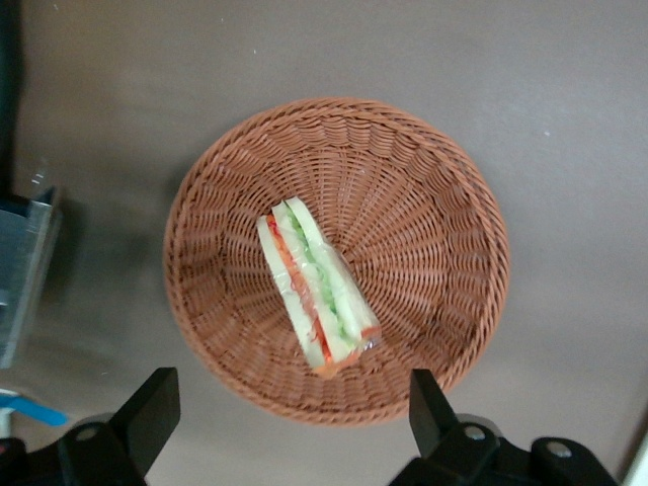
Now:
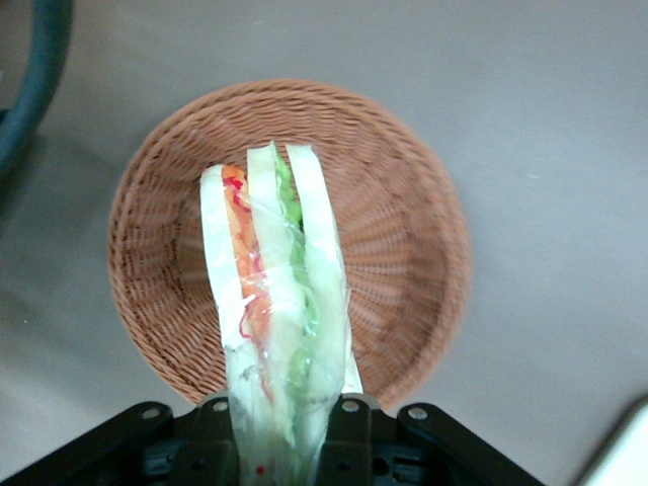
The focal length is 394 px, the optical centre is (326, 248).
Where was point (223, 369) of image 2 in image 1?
[293, 376]
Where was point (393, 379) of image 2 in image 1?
[456, 353]
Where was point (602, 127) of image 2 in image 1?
[605, 69]
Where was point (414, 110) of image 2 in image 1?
[419, 98]
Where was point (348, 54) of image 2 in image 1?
[345, 60]
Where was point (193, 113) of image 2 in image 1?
[219, 152]
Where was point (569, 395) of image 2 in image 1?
[625, 331]
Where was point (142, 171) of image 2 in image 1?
[183, 216]
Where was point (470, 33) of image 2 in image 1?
[456, 13]
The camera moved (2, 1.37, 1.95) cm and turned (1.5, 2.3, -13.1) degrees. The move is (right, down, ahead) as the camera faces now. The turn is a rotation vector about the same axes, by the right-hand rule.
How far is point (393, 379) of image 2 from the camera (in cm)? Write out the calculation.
In image 1: (456, 353)
Lens distortion: small
Corrected for the turn = (456, 353) rotated by (-1.5, -2.3, 13.1) degrees = (412, 388)
Parallax in x = 412 - 393 = 19 px
Pixels from centre = 412 - 326 = 86 px
Depth = (focal length * move right - pixels from centre * move ahead) / parallax = (394 * 2 - 86 * 1.95) / 19 = (788 - 167.7) / 19 = 620.3 / 19 = 32.6 cm
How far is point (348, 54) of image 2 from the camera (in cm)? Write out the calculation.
In image 1: (345, 60)
Lens distortion: small
Corrected for the turn = (345, 60) rotated by (-1.5, -2.3, 13.1) degrees = (369, 80)
Parallax in y = 80 - 54 = 26 px
Pixels from centre = 80 - 248 = -168 px
Depth = (focal length * move down - pixels from centre * move ahead) / parallax = (394 * 1.37 - (-168) * 1.95) / 26 = (539.78 - (-327.6)) / 26 = 867.38 / 26 = 33.4 cm
